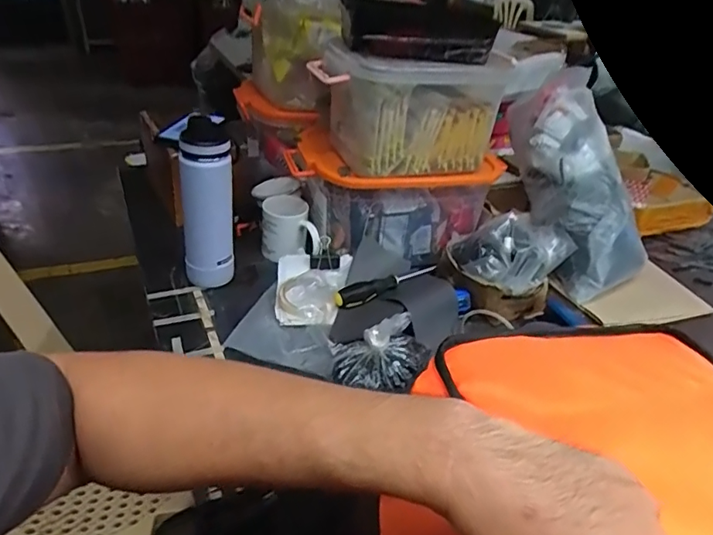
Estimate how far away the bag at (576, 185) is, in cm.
93.6
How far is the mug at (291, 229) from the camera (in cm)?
91.2
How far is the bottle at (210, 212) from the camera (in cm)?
79.5
